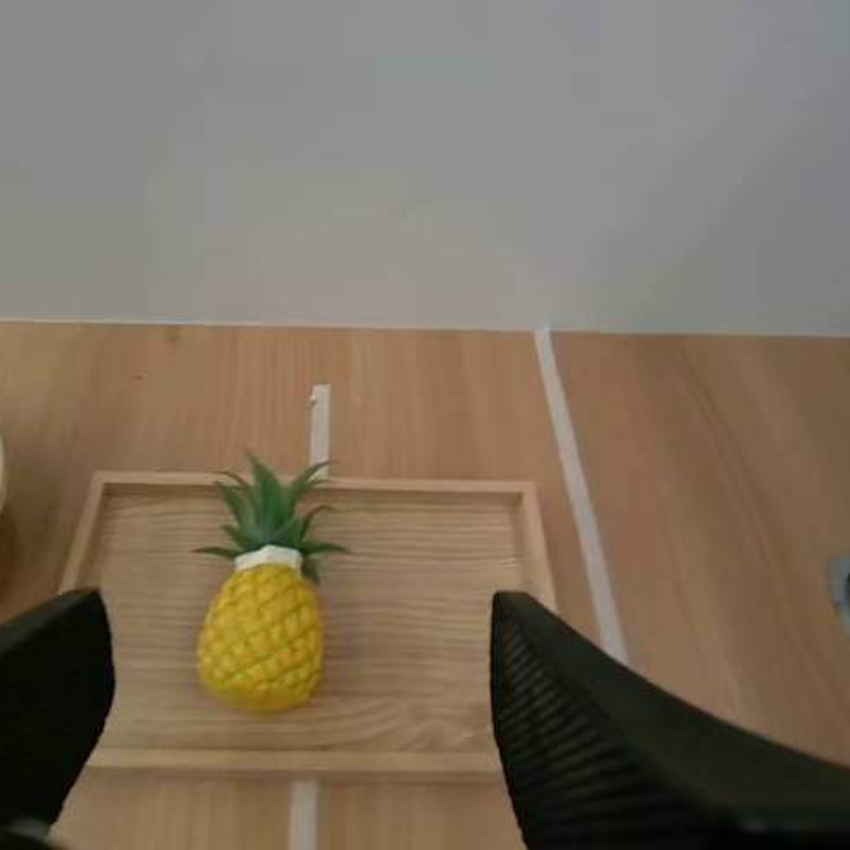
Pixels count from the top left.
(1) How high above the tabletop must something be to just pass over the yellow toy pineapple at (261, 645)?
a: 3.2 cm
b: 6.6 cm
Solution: b
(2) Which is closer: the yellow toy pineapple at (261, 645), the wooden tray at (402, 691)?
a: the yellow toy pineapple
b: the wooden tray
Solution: a
